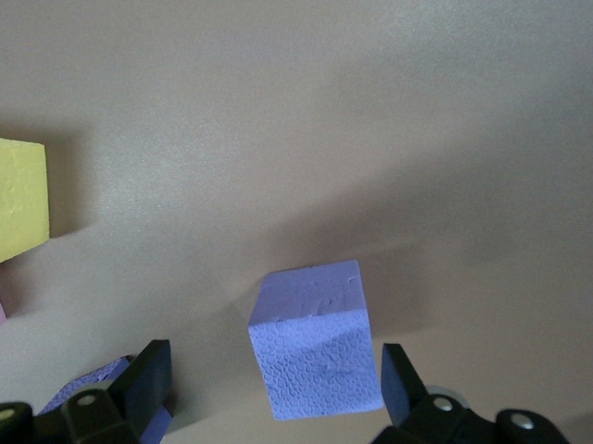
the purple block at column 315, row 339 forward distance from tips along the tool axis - 0.9 cm
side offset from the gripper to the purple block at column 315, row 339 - right: 1.8 cm
